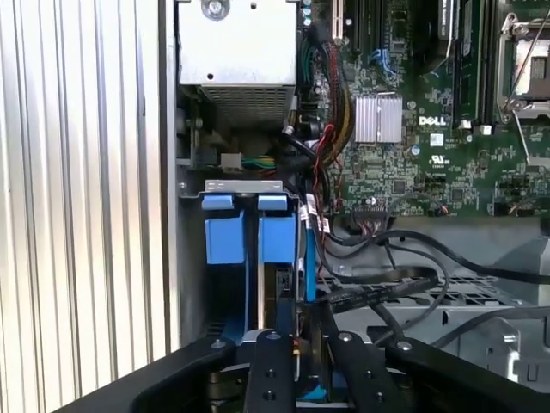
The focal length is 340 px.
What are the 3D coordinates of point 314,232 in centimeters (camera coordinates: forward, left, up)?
(27.0, -3.2, -1.7)

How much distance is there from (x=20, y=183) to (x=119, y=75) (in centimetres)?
14.8

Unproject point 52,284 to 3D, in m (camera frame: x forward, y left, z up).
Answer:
(0.345, 0.227, -0.075)

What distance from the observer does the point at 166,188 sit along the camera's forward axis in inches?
7.07

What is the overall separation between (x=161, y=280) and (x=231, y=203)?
19.6 centimetres

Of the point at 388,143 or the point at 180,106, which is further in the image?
the point at 388,143

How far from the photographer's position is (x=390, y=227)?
34.3cm

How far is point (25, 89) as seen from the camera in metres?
0.333

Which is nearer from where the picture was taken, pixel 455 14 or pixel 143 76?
pixel 455 14

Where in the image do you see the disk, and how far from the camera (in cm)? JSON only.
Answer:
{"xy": [281, 285], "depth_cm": 20.4}

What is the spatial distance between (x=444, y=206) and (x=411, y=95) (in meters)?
0.111

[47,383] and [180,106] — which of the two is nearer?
[180,106]

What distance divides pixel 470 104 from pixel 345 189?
0.440 ft

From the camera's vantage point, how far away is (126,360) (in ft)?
1.155

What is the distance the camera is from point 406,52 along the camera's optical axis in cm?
32.0

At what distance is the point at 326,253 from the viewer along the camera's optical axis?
349mm

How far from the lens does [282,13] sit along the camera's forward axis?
0.582ft

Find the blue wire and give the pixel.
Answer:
[309,259]

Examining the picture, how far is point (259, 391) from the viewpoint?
0.260 ft
